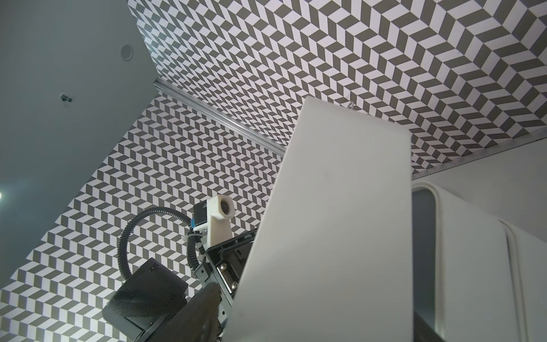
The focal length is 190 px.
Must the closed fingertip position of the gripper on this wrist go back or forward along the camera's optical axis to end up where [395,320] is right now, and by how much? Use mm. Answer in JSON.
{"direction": "back", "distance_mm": 37}

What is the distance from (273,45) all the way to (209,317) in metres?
0.49

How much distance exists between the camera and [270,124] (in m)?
0.71

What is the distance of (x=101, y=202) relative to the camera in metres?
0.60

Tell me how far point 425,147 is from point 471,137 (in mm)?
91

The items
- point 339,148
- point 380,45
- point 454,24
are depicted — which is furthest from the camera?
point 380,45

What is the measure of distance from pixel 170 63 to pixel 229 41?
0.30m

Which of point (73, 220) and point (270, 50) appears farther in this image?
point (73, 220)

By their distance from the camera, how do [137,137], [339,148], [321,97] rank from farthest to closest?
1. [137,137]
2. [321,97]
3. [339,148]

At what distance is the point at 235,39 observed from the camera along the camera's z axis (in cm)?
46.2

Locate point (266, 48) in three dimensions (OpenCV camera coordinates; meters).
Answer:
(-0.037, -0.280, 0.450)

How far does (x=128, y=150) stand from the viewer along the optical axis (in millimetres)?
659

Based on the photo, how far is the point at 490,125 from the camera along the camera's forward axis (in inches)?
15.66

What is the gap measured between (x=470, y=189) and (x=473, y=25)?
0.29m

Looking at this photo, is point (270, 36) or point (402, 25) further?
point (270, 36)

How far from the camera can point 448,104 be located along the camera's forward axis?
39.9cm

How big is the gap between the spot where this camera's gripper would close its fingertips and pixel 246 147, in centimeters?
71.7

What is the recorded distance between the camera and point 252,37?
17.29 inches

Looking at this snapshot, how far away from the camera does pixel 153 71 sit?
67.7 centimetres

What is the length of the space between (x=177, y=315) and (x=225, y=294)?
117 mm

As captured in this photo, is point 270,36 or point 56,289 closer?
point 270,36

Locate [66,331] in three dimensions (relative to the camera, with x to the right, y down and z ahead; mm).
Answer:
(-571, 382, 504)

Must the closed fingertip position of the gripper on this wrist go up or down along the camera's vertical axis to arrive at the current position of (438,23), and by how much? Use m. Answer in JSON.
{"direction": "up", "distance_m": 0.273}

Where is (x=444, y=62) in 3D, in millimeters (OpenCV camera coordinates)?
(288, -189, 339)

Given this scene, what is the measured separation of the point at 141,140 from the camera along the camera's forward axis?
0.68 m

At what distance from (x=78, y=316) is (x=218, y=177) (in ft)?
1.67

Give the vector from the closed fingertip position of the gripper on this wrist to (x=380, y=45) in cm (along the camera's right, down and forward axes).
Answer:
(17.7, -27.6, 26.0)
